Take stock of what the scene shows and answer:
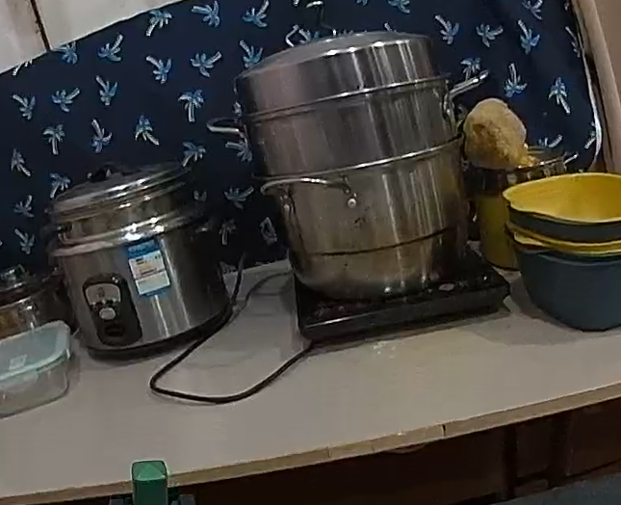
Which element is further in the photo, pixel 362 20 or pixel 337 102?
pixel 362 20

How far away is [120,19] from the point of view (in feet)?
3.599

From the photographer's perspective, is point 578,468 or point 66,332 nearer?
point 578,468

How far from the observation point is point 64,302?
1.022 meters

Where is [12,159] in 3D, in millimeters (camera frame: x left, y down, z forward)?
(561, -200, 1048)

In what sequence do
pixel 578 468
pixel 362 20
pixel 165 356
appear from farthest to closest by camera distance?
pixel 362 20 → pixel 165 356 → pixel 578 468

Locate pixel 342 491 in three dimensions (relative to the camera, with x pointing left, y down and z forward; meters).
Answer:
(-0.045, 0.270, 0.650)

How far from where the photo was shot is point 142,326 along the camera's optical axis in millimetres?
826

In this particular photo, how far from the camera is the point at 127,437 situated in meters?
0.634

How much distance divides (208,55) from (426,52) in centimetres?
44.0

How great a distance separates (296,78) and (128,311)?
1.308 feet

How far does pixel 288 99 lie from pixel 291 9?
383mm

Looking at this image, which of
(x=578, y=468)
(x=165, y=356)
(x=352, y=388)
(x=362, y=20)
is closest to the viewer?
(x=352, y=388)

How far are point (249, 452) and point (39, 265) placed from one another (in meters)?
0.773

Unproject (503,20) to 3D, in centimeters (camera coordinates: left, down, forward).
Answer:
(-36.0, -41.7, 97.6)

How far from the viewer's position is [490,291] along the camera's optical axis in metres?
0.752

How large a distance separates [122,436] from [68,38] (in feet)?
2.764

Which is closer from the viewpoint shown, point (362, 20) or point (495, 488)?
point (495, 488)

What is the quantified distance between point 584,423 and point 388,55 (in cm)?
50.0

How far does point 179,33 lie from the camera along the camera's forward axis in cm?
100.2

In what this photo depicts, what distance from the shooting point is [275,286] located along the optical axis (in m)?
1.036

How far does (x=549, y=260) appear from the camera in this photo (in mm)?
669

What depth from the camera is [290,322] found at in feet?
2.859
